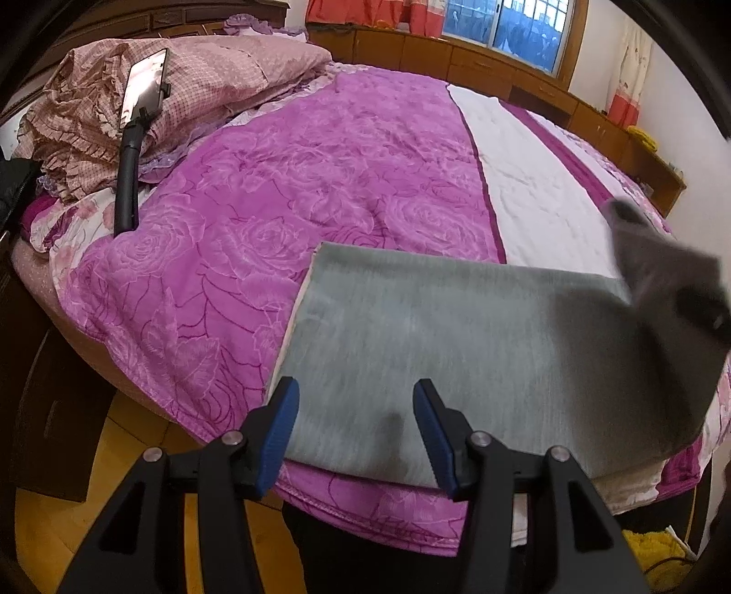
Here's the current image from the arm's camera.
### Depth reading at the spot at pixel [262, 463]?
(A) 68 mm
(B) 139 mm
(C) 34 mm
A

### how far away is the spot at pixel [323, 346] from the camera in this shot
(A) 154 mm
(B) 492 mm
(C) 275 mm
A

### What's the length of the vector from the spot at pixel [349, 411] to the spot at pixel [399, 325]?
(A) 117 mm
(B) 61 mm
B

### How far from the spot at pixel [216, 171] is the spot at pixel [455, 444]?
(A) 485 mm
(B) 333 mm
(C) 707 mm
B

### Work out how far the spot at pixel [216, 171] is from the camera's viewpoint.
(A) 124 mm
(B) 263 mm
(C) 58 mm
B

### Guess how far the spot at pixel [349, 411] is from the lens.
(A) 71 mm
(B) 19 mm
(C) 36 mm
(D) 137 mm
D

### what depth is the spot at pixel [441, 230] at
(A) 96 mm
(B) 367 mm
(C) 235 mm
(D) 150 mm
C

